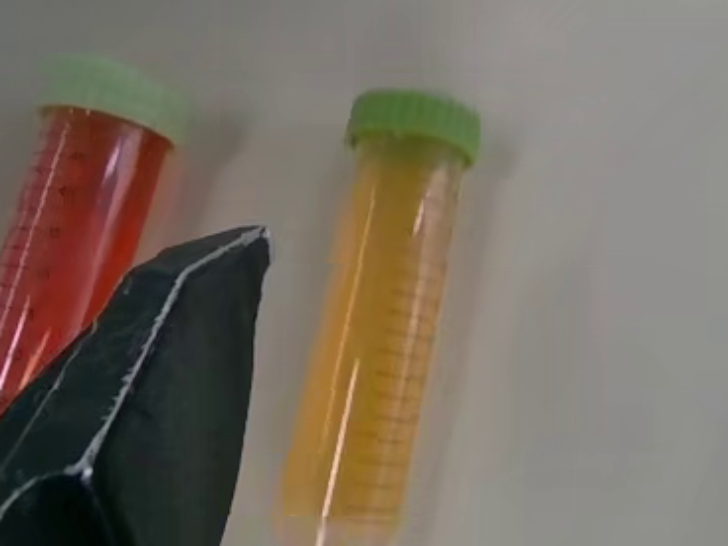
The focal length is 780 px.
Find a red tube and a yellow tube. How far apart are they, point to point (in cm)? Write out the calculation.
Red tube: at (48, 246), depth ≈ 17.5 cm
Yellow tube: at (374, 327), depth ≈ 18.5 cm
Offset in the image plane ≈ 7.6 cm
Depth offset = 18.5 - 17.5 = 1.0 cm
Straight-line distance = √(offset in the image plane² + depth offset²) = √(7.6² + 1.0²) = 7.7 cm
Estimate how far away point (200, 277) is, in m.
0.076
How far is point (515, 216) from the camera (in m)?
0.220
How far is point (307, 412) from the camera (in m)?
0.184
